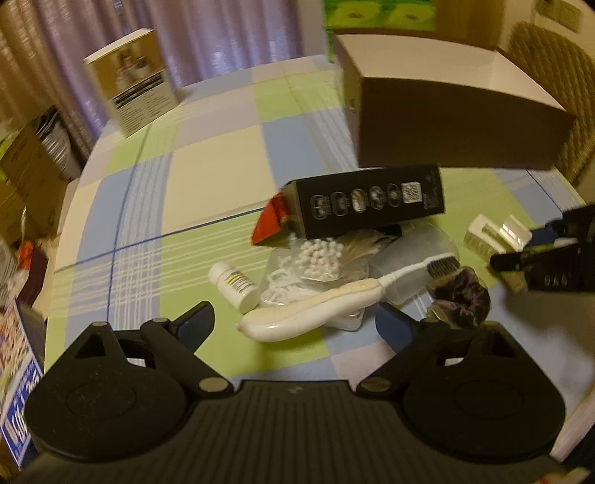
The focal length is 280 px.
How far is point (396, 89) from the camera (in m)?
0.237
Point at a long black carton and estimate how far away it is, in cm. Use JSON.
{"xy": [368, 203], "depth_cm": 20.3}
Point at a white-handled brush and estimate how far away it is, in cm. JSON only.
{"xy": [316, 309], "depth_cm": 18.5}
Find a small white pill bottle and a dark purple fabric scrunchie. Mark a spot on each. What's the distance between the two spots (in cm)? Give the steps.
Small white pill bottle: at (234, 285), depth ≈ 22.7 cm
Dark purple fabric scrunchie: at (461, 294), depth ≈ 19.3 cm
Difference across the image ≈ 18.6 cm
Depth difference = 22.7 - 19.3 = 3.4 cm
Total distance = sqrt(difference across the image^2 + depth difference^2) = sqrt(18.6^2 + 3.4^2) = 18.9 cm
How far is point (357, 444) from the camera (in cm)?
4.2
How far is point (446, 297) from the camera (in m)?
0.200
